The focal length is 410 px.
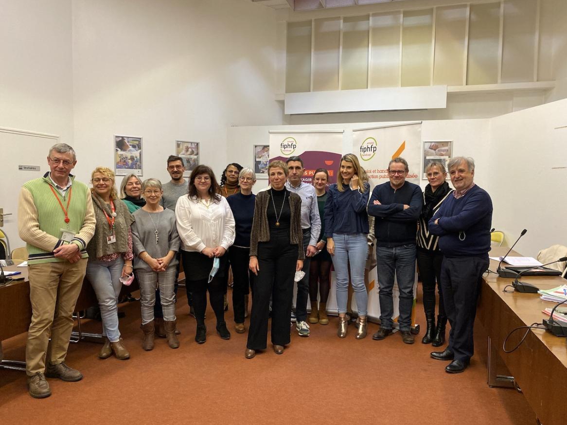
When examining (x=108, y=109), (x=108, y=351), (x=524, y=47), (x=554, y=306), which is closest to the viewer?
(x=554, y=306)

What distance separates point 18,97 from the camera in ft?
16.4

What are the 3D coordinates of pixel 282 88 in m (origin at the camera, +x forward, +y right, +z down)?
(9.09, -0.02, -2.77)

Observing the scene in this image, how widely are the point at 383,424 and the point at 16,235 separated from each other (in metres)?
4.90

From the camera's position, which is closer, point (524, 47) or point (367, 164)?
point (367, 164)

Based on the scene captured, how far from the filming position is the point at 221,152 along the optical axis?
7.89m

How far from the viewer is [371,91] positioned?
336 inches

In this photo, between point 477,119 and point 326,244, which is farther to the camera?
point 477,119

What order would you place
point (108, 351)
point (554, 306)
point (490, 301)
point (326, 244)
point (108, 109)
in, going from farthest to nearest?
point (108, 109)
point (326, 244)
point (108, 351)
point (490, 301)
point (554, 306)

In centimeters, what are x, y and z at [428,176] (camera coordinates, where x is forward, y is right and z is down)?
(362, 129, -32)

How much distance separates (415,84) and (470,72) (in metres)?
1.08

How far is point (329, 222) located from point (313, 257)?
0.45m

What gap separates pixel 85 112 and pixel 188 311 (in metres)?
3.30

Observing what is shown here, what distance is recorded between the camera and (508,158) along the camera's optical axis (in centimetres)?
631

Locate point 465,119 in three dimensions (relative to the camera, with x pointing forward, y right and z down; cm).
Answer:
(694, 310, -158)

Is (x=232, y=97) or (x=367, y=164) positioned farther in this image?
(x=232, y=97)

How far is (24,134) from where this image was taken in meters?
5.08

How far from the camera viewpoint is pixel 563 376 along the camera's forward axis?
159 cm

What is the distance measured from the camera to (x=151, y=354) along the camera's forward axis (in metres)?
3.48

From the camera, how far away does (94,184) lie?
3254 millimetres

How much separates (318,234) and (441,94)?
5626mm

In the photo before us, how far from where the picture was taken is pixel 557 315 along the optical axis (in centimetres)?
206

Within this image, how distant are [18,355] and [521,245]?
21.2 feet
